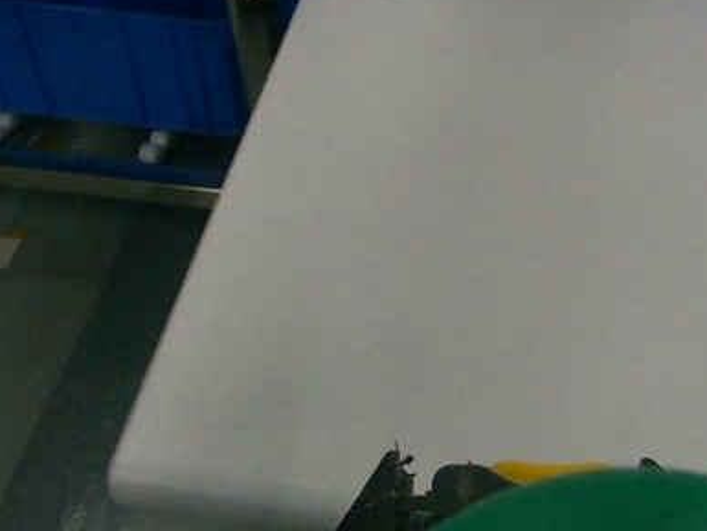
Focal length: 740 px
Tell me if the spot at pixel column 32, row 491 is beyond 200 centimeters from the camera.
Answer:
no
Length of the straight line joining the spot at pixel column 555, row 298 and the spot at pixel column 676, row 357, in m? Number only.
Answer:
0.051
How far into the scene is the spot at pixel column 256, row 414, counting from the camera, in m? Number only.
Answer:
0.259
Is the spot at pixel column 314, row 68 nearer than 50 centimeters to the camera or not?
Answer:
yes
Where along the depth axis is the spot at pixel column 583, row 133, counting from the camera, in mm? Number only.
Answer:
348
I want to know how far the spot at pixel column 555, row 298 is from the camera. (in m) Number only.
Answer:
0.285
